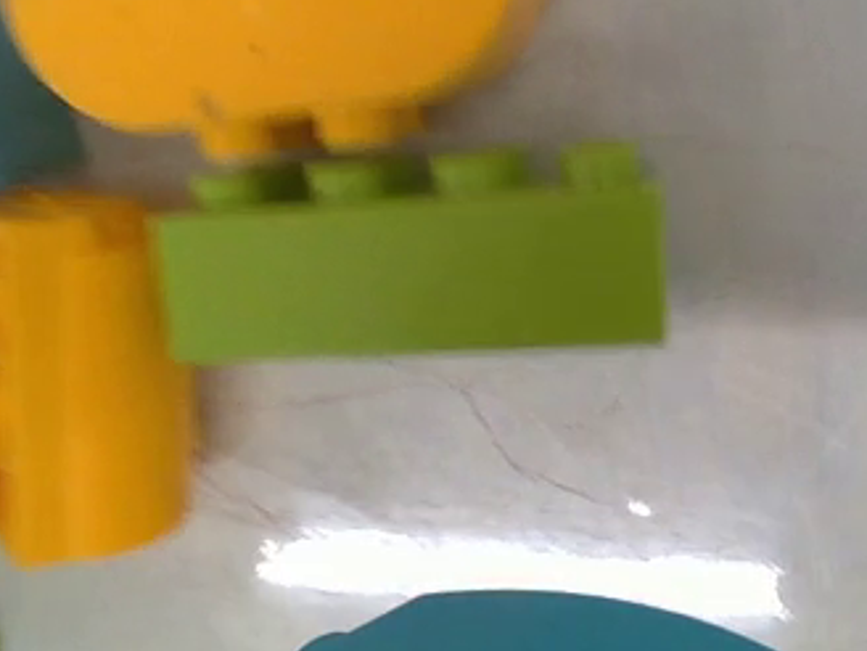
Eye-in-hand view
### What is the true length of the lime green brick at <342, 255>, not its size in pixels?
My estimate is 2.5 inches.

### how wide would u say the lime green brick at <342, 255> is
That'd be about 1.0 inches.

